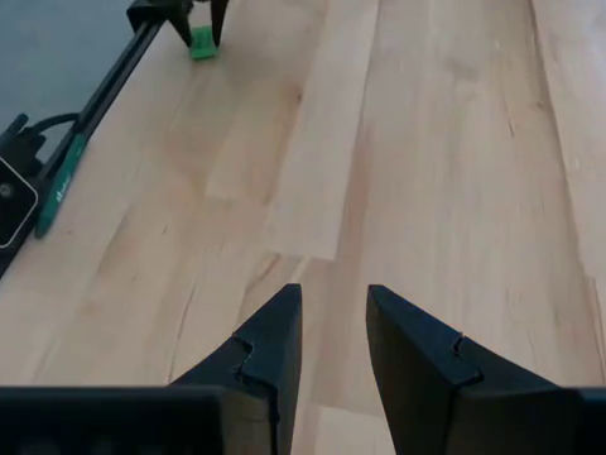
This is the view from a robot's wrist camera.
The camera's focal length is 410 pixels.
Checking the spot at pixel 278,320 against the spot at pixel 193,71, the farther from the camera turns out to be the spot at pixel 193,71.
In camera coordinates, the spot at pixel 149,369 has a depth of 21 cm.
From the lens, the spot at pixel 121,326 is about 22 cm away.
Seen from the camera, the spot at pixel 249,243 lies at a depth of 25 cm.
The spot at pixel 505,322 lies at roughly 21 cm from the camera.
The photo places the spot at pixel 316,320 at a depth of 22 cm.
